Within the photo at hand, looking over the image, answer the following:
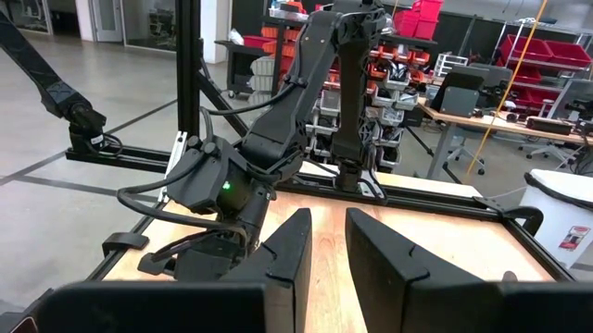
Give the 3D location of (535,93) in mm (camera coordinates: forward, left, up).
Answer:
(3839, -3080, 974)

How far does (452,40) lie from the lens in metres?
4.38

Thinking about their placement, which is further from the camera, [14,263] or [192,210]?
[14,263]

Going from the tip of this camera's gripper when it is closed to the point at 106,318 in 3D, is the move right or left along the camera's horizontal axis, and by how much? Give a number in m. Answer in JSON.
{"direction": "left", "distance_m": 0.034}

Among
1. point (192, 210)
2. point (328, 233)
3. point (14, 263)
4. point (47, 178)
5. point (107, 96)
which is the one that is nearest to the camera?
point (192, 210)

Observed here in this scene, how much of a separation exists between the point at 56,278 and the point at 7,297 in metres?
0.15

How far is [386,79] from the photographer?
2.06 metres

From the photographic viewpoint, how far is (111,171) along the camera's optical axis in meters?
2.23

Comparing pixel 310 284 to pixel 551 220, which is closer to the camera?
pixel 310 284

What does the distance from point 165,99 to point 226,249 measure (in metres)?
3.96

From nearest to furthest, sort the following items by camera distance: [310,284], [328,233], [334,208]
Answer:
[310,284]
[328,233]
[334,208]

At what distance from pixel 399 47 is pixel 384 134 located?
24.43 inches

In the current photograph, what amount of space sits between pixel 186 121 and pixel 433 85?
84.26 inches

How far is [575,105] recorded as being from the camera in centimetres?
276.6

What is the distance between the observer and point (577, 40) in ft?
13.35

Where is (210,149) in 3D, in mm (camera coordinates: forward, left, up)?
(297, 87, 19)

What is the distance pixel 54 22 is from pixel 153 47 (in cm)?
193.8

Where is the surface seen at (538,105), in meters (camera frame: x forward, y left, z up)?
(3.675, -2.995, 0.783)

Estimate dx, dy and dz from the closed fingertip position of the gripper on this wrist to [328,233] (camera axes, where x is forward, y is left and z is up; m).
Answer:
(0.450, -0.046, -0.103)

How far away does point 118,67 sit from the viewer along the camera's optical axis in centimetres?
497.5

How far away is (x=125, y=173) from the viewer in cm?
223.5

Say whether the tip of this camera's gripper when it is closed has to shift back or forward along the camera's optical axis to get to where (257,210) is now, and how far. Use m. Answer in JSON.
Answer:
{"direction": "forward", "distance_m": 0.232}

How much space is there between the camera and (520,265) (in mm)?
550

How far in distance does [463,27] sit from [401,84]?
10.338 feet

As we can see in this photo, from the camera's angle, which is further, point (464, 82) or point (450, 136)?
point (450, 136)

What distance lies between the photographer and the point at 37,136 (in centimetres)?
256.1

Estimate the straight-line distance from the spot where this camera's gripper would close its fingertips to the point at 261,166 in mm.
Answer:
256
